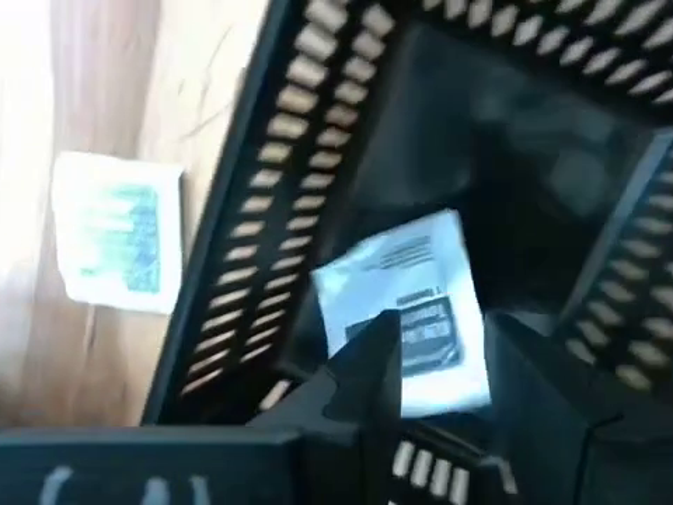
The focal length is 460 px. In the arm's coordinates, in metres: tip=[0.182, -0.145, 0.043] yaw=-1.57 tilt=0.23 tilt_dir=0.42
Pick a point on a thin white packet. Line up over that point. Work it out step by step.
Thin white packet: at (404, 271)
Going straight down, the gripper lands at: (448, 299)
Error right in the picture: about -0.014 m
Error up in the picture: about 0.008 m
Picture right, in the arm's axes = (cos(yaw), sin(yaw)) = (cos(-1.57), sin(-1.57)) = (0.001, -1.000)
Picture up, in the arm's axes = (-sin(yaw), cos(yaw)) = (1.000, 0.001)
Move = error right * picture right + error up * picture up = -0.014 * (0.001, -1.000) + 0.008 * (1.000, 0.001) = (0.008, 0.014) m
New position = tip + move = (0.182, -0.145) + (0.008, 0.014) = (0.190, -0.131) m
Length of the move = sqrt(0.008^2 + 0.014^2) = 0.016 m
Lined up before the move (within 0.02 m)? 0.016 < 0.02, so yes
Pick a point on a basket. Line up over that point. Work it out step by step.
Basket: at (621, 126)
Going straight down, the gripper lands at: (448, 299)
Error right in the picture: about 0.052 m
Error up in the picture: about 0.054 m
Picture right, in the arm's axes = (cos(yaw), sin(yaw)) = (cos(-1.57), sin(-1.57)) = (0.001, -1.000)
Picture up, in the arm's axes = (-sin(yaw), cos(yaw)) = (1.000, 0.001)
Move = error right * picture right + error up * picture up = 0.052 * (0.001, -1.000) + 0.054 * (1.000, 0.001) = (0.054, -0.052) m
New position = tip + move = (0.182, -0.145) + (0.054, -0.052) = (0.236, -0.197) m
Length of the move = sqrt(0.054^2 + (-0.052)^2) = 0.075 m
Lined up before the move (within 0.02 m)? 0.075 >= 0.02, so no
